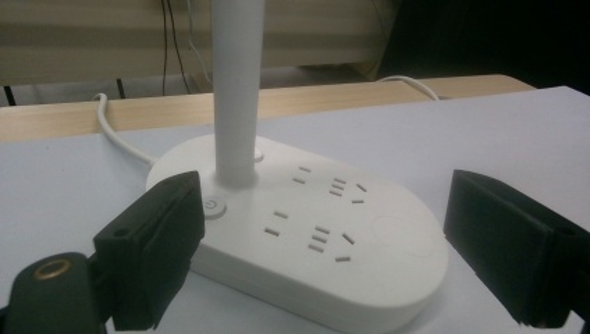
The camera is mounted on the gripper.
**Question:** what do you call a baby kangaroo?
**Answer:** a joey

**Question:** What's nearer the camera in this picture, the tall post @ (238, 91) or the power button @ (216, 208)?
**Answer:** tall post

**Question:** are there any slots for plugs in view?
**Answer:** yes, there are

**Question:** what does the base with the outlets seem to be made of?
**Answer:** it looks like smooth white plastic.

**Question:** dist the point at (480, 139) to the tall post @ (238, 91) (centimetres)? Number only.
**Answer:** 29.4

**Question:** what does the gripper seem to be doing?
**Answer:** it seems to be reaching toward the white power strip base with its jaws open.

